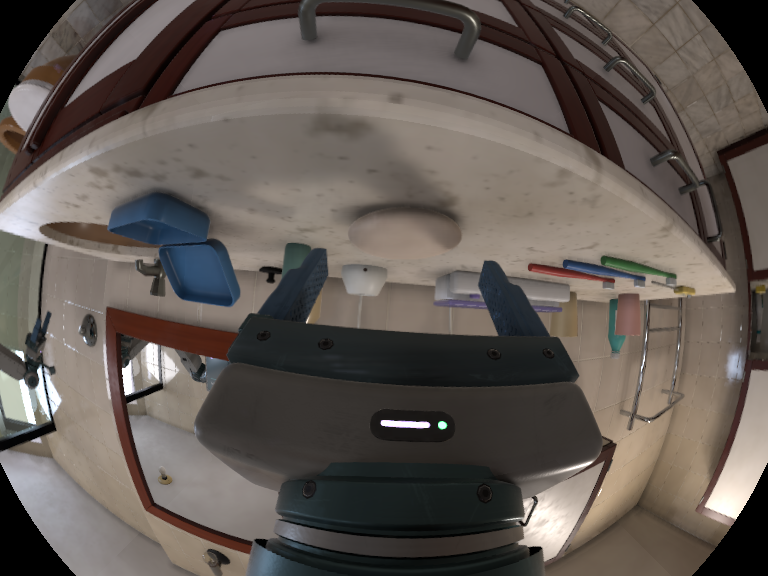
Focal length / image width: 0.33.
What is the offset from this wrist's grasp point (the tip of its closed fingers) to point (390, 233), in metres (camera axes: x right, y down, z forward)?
(-0.010, -0.019, -0.010)

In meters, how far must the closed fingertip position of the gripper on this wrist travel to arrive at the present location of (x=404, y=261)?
0.162

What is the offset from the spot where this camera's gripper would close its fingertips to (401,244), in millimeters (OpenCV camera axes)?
(-3, -14, -4)

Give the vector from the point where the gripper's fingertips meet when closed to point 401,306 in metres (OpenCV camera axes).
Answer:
(0.025, 0.055, 0.399)

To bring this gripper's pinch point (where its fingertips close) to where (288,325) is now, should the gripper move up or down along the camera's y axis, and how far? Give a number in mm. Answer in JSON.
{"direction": "down", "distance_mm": 26}

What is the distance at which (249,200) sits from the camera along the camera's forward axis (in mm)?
147

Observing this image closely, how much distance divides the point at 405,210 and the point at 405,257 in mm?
38

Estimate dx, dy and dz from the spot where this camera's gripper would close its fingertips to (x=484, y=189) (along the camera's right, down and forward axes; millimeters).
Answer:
(38, -37, -45)

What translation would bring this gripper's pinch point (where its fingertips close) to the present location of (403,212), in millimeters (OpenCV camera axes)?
(-2, -31, -16)

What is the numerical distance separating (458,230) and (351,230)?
7.0 centimetres

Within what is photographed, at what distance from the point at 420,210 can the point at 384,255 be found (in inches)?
1.68

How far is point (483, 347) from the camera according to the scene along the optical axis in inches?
2.86

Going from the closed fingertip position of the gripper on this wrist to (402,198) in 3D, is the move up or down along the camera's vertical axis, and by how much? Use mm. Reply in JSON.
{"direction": "up", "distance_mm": 38}

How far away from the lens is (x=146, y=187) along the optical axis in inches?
4.23

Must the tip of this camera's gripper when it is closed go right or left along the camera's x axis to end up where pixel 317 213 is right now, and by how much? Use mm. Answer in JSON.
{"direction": "left", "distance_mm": 61}

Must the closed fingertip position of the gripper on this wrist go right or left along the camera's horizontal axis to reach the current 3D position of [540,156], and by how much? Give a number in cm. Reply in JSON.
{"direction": "right", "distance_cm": 5.0}

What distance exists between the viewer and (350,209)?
162 mm

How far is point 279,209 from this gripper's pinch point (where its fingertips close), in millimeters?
98

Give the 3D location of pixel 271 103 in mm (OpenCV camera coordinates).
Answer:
(-39, -64, 66)

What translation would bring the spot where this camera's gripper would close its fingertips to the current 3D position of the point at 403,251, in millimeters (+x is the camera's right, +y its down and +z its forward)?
(-1, -10, 3)
